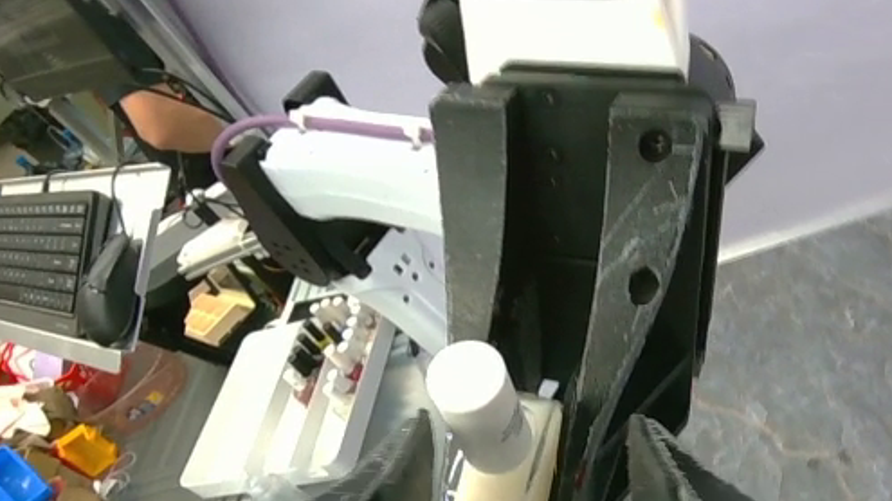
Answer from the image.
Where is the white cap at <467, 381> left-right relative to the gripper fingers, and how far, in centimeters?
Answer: 1.3 cm left
